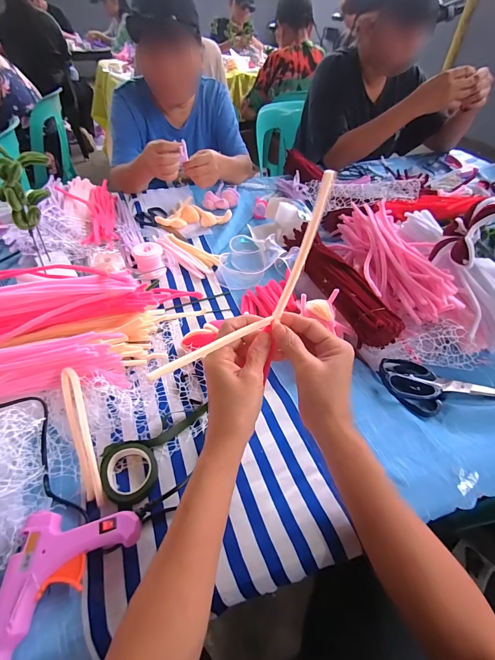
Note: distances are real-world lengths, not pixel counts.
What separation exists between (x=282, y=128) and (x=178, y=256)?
3.573ft

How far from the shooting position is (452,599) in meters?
0.25

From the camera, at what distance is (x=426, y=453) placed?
1.179 feet

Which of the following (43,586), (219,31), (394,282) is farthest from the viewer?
(219,31)

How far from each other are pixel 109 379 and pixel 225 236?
1.468 ft

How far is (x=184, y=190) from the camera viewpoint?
869mm

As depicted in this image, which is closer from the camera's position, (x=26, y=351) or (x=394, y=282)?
(x=26, y=351)

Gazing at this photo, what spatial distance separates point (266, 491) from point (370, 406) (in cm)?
17.0

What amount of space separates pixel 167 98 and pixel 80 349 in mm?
834

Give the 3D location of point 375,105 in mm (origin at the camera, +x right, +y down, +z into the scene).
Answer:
(413, -725, 1018)

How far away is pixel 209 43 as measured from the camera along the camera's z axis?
1.39 meters

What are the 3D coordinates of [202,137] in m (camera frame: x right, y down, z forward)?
(-0.138, -0.595, 0.973)

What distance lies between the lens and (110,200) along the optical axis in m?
0.75

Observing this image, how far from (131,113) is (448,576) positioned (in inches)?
43.96

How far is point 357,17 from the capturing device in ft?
2.96

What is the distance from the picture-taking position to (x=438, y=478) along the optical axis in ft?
1.14

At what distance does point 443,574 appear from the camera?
0.835 ft

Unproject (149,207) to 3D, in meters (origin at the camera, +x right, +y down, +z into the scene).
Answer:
(-0.249, -0.313, 0.804)

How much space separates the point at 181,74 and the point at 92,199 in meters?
0.42

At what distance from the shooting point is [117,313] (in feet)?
1.50

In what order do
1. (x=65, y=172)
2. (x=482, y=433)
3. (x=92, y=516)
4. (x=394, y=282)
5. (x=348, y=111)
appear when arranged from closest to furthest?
(x=92, y=516)
(x=482, y=433)
(x=394, y=282)
(x=348, y=111)
(x=65, y=172)

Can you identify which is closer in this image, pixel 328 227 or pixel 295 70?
pixel 328 227
